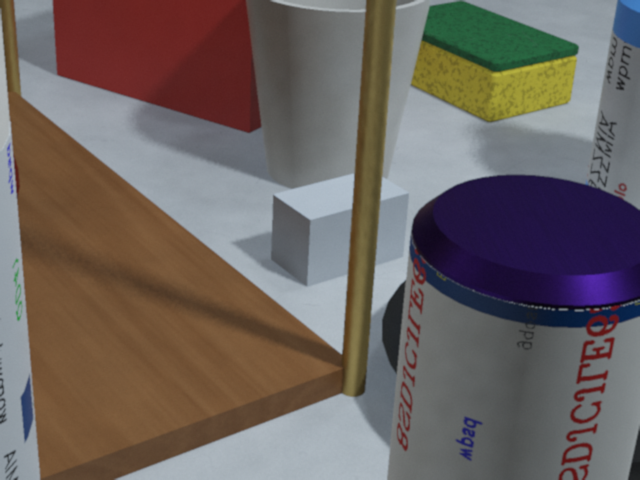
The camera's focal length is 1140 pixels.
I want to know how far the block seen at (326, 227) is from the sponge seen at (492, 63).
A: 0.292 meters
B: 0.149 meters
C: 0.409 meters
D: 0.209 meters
D
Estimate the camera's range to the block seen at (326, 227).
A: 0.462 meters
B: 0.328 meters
A
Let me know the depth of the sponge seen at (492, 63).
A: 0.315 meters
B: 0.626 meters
B
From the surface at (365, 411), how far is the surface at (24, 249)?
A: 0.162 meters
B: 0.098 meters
A
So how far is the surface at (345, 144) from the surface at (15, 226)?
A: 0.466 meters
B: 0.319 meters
B
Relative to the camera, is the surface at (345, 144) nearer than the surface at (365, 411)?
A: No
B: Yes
A
